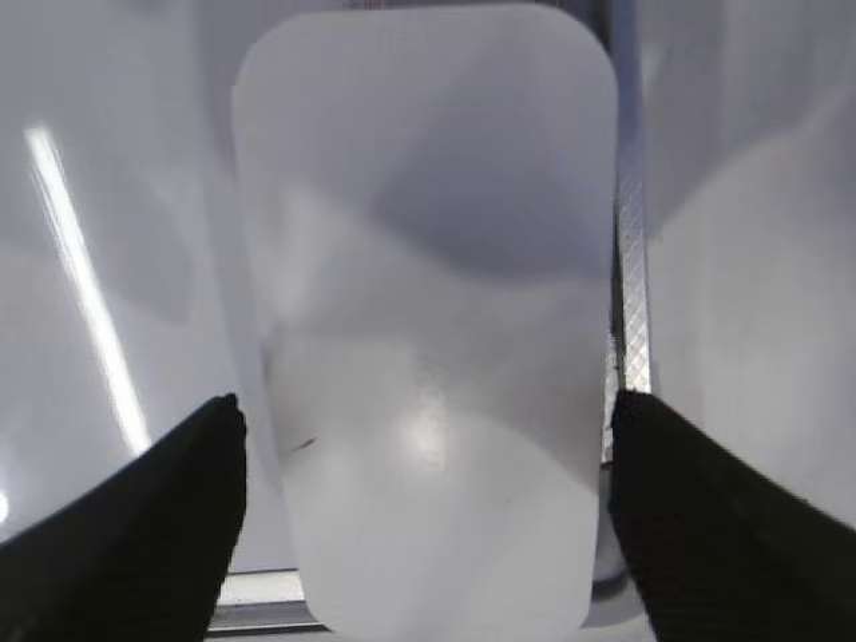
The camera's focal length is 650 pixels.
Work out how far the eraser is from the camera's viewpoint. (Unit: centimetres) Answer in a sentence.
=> The eraser lies at roughly 11 centimetres from the camera.
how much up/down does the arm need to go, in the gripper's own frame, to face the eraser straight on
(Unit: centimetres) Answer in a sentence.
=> In the end effector frame, the vertical misalignment between the approach axis and the eraser is 2 centimetres up.
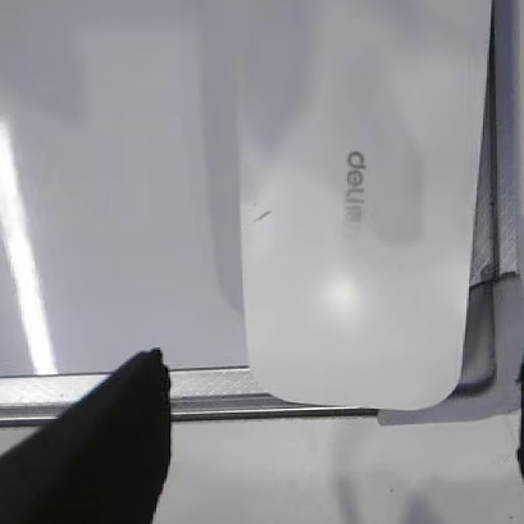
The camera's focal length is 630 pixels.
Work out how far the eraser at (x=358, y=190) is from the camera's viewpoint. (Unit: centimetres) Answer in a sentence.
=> The eraser at (x=358, y=190) lies at roughly 17 centimetres from the camera.
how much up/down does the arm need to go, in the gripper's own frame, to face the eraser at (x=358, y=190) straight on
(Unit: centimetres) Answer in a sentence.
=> In the end effector frame, the vertical misalignment between the approach axis and the eraser at (x=358, y=190) is 2 centimetres up.
